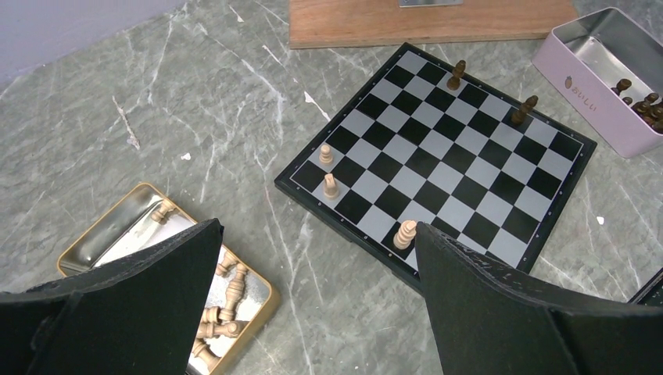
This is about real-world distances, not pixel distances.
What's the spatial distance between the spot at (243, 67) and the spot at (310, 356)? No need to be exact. Approximately 0.39 m.
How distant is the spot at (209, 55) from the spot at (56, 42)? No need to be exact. Approximately 0.22 m.
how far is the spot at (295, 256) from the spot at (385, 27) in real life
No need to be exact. Approximately 0.36 m.
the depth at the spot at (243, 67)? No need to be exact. Approximately 0.49 m.
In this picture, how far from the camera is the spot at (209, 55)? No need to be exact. Approximately 0.50 m.
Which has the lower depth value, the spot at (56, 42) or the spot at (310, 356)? The spot at (310, 356).
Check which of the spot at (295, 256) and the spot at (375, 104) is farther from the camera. The spot at (375, 104).
